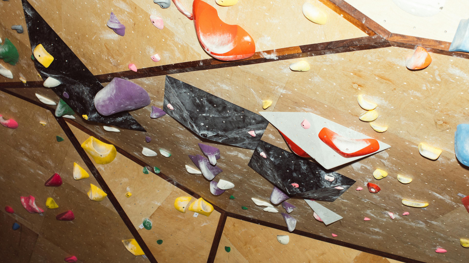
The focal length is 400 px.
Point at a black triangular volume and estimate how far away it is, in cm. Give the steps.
Position in the image: (212, 115)
Opposite edges: (164, 93), (260, 138)
Span in pixels = √((260 - 164)² + (138 - 93)²) = 106 px
Real span ≈ 91.0 cm
Depth = focal length · real span / span in pixels = 400 · 91.0 / 106 = 343.4 cm
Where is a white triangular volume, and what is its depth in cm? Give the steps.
Position in the image: (312, 136)
Opposite edges: (259, 112), (385, 149)
Span in pixels = √((385 - 259)² + (149 - 112)²) = 131 px
Real span ≈ 106.0 cm
Depth = focal length · real span / span in pixels = 400 · 106.0 / 131 = 323.7 cm
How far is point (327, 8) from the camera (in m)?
2.65
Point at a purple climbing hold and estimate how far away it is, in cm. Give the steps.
Position in the image: (120, 97)
Opposite edges: (94, 101), (147, 93)
Span in pixels = √((147 - 94)² + (101 - 93)²) = 54 px
Real span ≈ 47.9 cm
Depth = focal length · real span / span in pixels = 400 · 47.9 / 54 = 354.8 cm
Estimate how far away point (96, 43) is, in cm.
341.4
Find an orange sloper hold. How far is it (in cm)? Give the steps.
Position in the image: (348, 144)
Opposite edges: (317, 135), (379, 149)
Span in pixels = √((379 - 317)² + (149 - 135)²) = 64 px
Real span ≈ 48.8 cm
Depth = focal length · real span / span in pixels = 400 · 48.8 / 64 = 305.0 cm
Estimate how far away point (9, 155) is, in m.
4.70
